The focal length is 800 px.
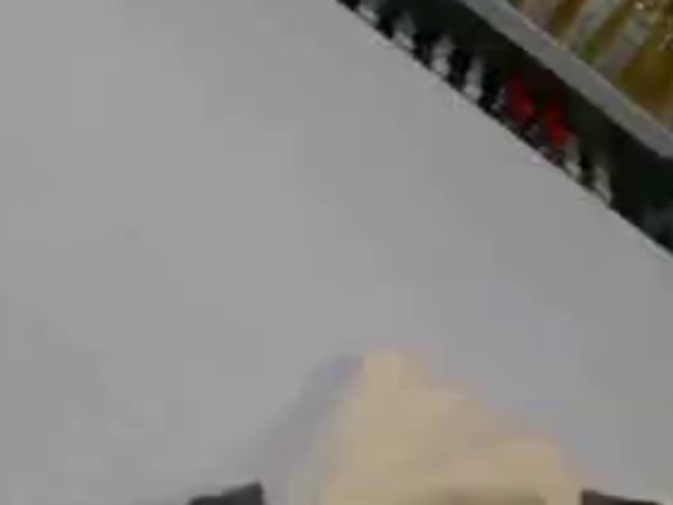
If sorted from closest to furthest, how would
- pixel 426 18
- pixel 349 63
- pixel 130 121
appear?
1. pixel 130 121
2. pixel 349 63
3. pixel 426 18

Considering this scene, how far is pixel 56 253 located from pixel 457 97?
1.261 feet

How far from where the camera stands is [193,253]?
11.37 inches

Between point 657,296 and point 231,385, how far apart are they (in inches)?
14.68

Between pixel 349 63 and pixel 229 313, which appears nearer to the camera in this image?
pixel 229 313

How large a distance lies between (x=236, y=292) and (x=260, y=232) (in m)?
0.042

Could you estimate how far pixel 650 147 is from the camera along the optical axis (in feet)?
4.560

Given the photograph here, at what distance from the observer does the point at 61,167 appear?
0.283 metres

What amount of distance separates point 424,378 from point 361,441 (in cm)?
5.3

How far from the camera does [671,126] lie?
1.302m

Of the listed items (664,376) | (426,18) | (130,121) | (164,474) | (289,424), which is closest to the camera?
(164,474)

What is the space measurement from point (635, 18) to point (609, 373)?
0.992 meters

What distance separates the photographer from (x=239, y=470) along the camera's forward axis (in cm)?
22.8

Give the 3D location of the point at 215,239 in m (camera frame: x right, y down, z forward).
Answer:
(-0.045, -0.004, 0.302)

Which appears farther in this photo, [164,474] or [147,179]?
[147,179]

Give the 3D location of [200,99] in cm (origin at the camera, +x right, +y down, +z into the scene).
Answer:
(-6.1, -6.9, 37.1)

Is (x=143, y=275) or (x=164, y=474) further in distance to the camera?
(x=143, y=275)

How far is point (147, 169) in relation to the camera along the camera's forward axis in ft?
1.015

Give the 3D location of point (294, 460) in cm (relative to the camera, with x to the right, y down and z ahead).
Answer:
(-1.3, 6.5, 24.3)

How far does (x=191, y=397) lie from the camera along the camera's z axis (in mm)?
239

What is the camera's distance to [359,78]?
0.498 m

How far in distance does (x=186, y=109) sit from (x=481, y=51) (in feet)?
3.989

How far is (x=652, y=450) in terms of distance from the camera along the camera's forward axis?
0.375 metres
